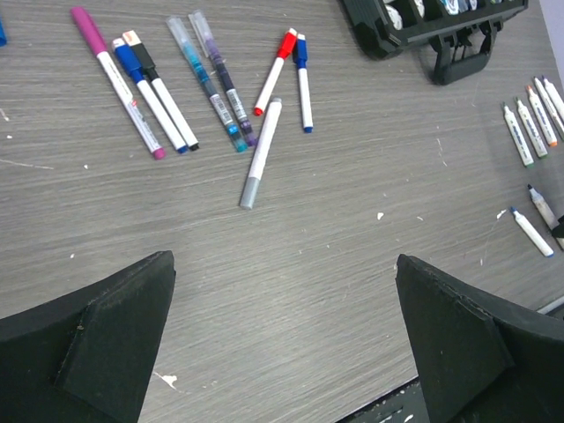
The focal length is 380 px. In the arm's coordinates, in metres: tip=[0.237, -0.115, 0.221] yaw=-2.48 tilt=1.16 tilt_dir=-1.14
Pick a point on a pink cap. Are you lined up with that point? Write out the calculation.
Pink cap: at (84, 21)
Going straight down, the gripper lands at: (175, 282)
Gap right in the picture: about -0.093 m
Gap up in the picture: about 0.212 m
Picture right, in the arm's axes = (cos(yaw), sin(yaw)) = (cos(-2.48), sin(-2.48)) = (-0.789, -0.614)
Picture up, in the arm's axes = (-sin(yaw), cos(yaw)) = (0.614, -0.789)
Move = gap right * picture right + gap up * picture up = -0.093 * (-0.789, -0.614) + 0.212 * (0.614, -0.789) = (0.204, -0.110) m
Goal = tip + move = (0.237, -0.115) + (0.204, -0.110) = (0.441, -0.225) m
Distance to move = sqrt(0.204^2 + (-0.110)^2) = 0.232 m
Lined up (within 0.02 m)? 0.232 >= 0.02, so no
